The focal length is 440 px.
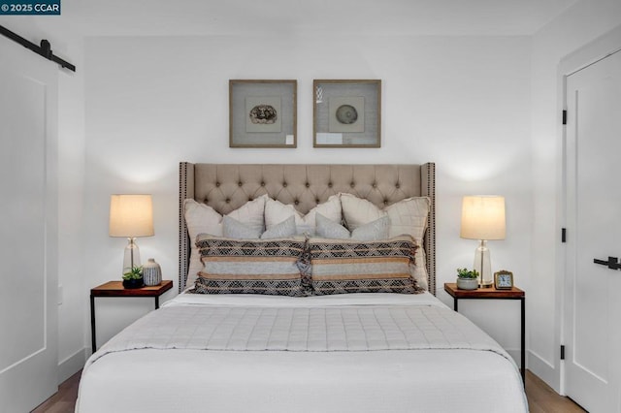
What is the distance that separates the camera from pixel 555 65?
3.12 m

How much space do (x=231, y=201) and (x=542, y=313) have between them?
2476 mm

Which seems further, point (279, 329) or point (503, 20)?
point (503, 20)

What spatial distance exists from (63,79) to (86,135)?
1.50 feet

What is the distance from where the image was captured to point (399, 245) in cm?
274

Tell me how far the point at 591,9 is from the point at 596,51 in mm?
295

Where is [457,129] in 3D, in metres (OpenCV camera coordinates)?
(1.16, -0.61, 3.50)

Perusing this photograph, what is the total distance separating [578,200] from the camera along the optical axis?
9.46ft

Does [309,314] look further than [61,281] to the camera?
No

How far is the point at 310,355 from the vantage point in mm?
1730

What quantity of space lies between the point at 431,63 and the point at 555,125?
3.36 feet

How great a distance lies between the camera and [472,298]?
3045 mm

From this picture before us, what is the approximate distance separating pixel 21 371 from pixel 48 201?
1072 millimetres

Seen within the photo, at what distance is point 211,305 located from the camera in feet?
8.04

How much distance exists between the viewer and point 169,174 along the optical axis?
3520mm

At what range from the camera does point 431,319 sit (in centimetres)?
214

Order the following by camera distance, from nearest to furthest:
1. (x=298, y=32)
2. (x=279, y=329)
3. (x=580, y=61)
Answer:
(x=279, y=329) → (x=580, y=61) → (x=298, y=32)

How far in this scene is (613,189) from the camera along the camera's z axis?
2.54 metres

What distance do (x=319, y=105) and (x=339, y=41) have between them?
53 centimetres

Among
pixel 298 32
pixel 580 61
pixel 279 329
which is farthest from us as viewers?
pixel 298 32

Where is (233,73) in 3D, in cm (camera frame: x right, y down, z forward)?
(-61, -105, 350)

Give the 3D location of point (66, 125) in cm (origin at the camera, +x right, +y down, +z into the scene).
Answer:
(-180, -60, 328)
